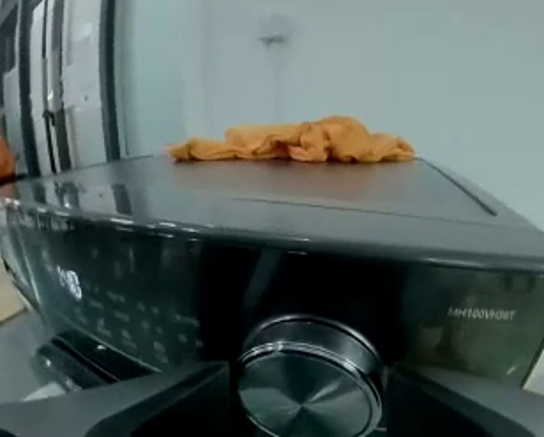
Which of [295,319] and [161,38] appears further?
[161,38]

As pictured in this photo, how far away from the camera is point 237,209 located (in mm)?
126

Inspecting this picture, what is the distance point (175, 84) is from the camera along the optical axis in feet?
4.650

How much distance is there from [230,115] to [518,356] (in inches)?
40.13

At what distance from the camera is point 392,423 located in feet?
0.236

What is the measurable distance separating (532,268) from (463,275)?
0.030 meters

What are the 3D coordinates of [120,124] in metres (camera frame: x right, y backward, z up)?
(-1.040, -1.704, 0.643)

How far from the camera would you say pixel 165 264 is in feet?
0.413

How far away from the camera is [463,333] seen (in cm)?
8.5

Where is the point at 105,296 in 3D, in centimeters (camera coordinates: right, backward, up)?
(-10.7, -15.5, -4.8)

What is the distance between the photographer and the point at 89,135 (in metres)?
1.863

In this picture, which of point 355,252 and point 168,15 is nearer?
point 355,252

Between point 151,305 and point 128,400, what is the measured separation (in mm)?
90

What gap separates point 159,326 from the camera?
139 millimetres

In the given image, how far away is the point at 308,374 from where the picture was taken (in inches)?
3.56

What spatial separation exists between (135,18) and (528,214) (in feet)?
7.433

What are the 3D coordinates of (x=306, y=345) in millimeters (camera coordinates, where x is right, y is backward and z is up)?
(12, -91, -47)

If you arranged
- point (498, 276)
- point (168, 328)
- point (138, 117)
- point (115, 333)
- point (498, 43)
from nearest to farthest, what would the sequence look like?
point (498, 276) < point (168, 328) < point (115, 333) < point (498, 43) < point (138, 117)

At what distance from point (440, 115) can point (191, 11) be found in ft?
3.166

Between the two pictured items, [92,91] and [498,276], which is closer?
[498,276]

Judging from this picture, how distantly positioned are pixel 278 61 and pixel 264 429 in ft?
3.157

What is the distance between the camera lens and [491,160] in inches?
25.17

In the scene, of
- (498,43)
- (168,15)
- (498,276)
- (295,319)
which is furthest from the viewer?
(168,15)
